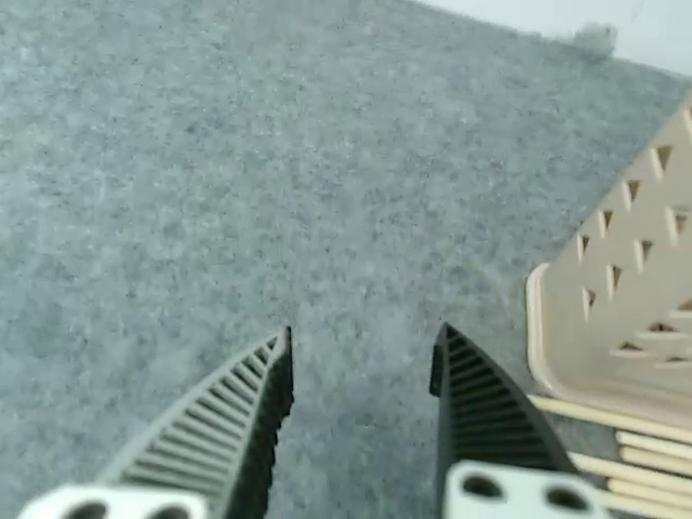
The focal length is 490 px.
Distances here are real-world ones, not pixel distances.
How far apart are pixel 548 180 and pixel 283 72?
15.5 cm

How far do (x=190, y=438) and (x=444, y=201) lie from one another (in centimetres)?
18.6

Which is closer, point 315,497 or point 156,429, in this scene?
point 156,429

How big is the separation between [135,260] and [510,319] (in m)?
0.17

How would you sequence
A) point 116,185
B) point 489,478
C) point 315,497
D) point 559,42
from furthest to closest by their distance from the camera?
1. point 559,42
2. point 116,185
3. point 315,497
4. point 489,478

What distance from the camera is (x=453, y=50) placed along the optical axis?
0.30 metres

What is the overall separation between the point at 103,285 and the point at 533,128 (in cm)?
23.2

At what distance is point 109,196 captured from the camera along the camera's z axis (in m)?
0.23

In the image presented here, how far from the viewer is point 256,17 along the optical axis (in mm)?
296

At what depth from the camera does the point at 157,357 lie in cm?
19.1

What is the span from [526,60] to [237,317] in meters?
0.24

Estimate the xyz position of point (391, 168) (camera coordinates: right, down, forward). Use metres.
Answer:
(0.025, -0.049, 0.252)

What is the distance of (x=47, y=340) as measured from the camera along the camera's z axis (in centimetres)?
19.0

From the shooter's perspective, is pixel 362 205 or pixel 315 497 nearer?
pixel 315 497

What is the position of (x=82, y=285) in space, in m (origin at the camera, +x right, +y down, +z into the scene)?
(-0.108, 0.009, 0.203)

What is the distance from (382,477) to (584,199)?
0.17m

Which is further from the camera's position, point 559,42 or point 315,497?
point 559,42

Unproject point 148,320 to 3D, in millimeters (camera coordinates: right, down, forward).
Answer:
(-79, 23, 198)

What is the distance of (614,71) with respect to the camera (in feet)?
0.99

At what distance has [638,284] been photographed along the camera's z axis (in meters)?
0.16

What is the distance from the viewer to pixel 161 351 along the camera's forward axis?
19.2 centimetres

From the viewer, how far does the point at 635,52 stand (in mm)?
331

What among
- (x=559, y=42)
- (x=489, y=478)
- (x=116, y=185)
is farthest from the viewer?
(x=559, y=42)
